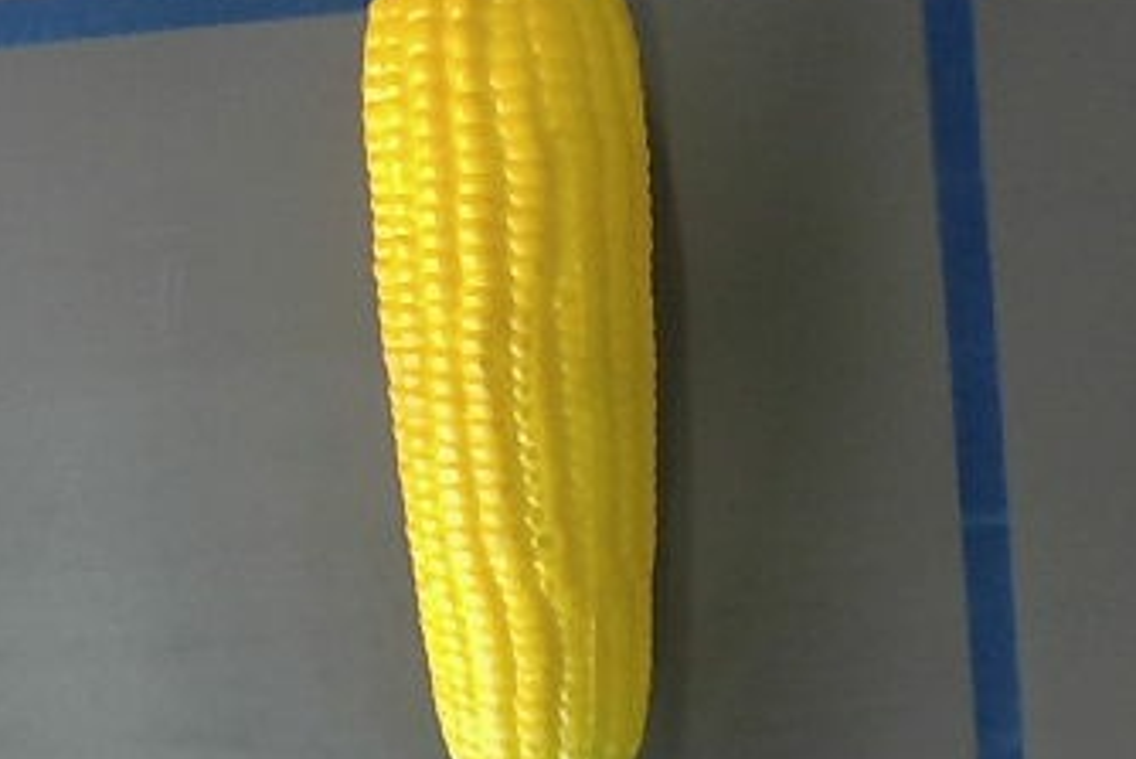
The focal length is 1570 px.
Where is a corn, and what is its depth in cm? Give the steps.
Location: (505, 90)
Endpoints: (398, 449), (653, 430)
Size in pixels = √((653 - 398)² + (449 - 430)²) = 256 px
True size ≈ 4.6 cm
Distance from the camera = focal length · true size / size in pixels = 1570 · 4.6 / 256 = 28.2 cm
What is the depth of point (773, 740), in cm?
32.4
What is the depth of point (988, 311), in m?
0.314
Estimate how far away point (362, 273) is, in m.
0.315
